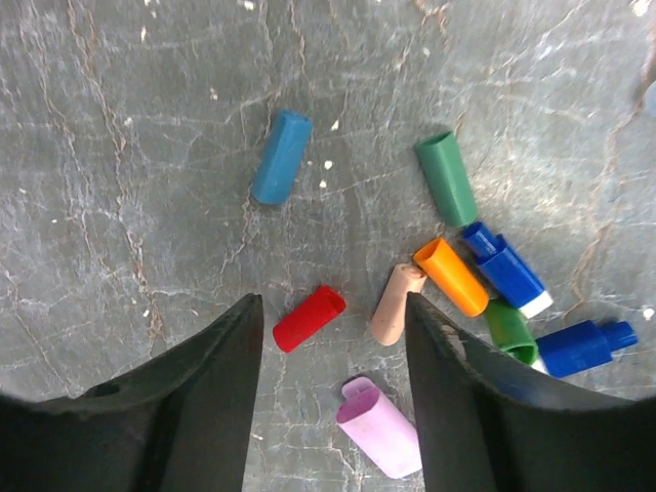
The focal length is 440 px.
[request] My fingers vs the red cap @ (318, 310): how far apart, left to right, in centimeters?
[reply] 0.6 cm left
[request] Robot, how far forward along the gripper's pointing direction is the green cap @ (439, 154) from your fingertips, in centimeters?
[reply] 3.1 cm
[request] How deep is the red cap @ (318, 310) relative to the fingertips, in the gripper's pointing direction, in centimeters?
[reply] 0.8 cm
[request] is the gripper right of the green cap @ (439, 154)
(A) Yes
(B) No
[reply] B
